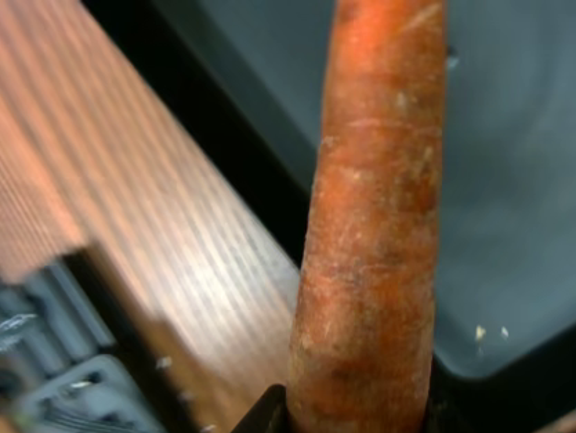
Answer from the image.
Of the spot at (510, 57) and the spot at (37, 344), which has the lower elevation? the spot at (510, 57)
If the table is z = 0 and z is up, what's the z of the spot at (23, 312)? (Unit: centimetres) around 1.8 centimeters
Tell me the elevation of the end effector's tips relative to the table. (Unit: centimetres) around 11.6 centimeters
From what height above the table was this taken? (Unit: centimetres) around 19.9 centimeters
